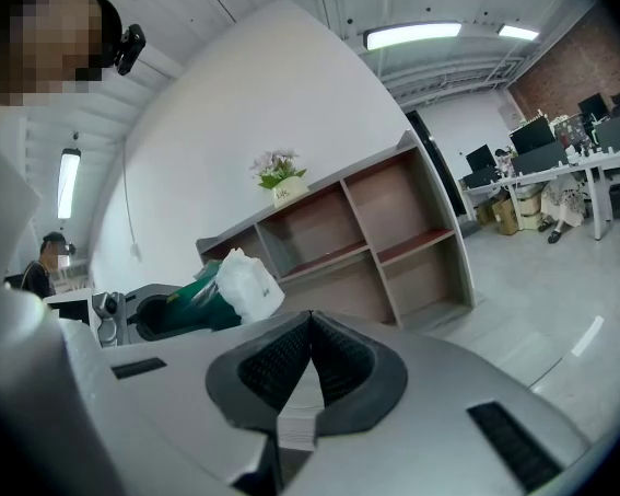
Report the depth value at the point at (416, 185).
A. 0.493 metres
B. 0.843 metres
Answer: A. 0.493 metres
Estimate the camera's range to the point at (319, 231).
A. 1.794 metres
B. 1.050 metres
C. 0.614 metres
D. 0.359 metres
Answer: C. 0.614 metres
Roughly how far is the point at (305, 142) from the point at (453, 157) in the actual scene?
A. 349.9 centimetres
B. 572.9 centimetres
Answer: A. 349.9 centimetres
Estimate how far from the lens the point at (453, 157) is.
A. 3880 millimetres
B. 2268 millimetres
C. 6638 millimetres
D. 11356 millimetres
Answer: B. 2268 millimetres
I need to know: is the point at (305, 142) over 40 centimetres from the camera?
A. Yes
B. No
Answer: A. Yes
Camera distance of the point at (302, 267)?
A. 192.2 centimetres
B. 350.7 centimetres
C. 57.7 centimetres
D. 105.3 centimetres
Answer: C. 57.7 centimetres
